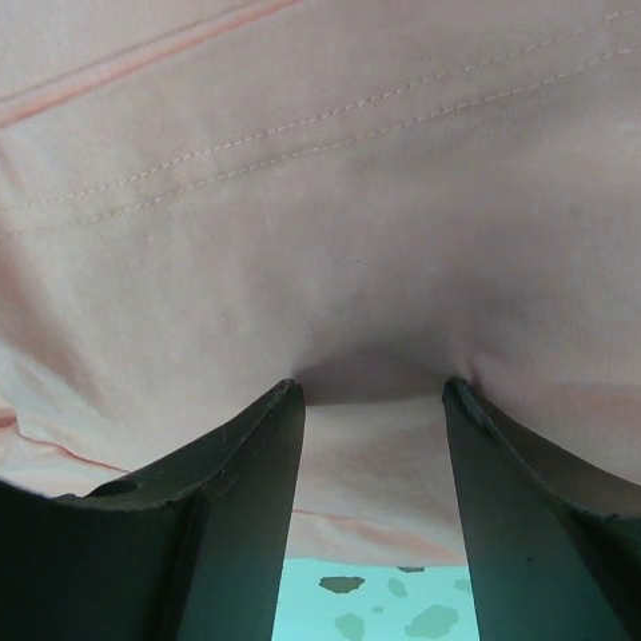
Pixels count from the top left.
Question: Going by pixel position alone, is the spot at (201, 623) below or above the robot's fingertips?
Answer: Below.

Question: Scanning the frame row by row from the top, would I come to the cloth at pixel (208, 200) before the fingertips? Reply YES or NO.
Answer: YES.

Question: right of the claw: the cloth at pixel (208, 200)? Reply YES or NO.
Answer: NO.

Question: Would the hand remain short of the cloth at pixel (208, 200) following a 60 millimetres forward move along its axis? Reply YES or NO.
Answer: NO.

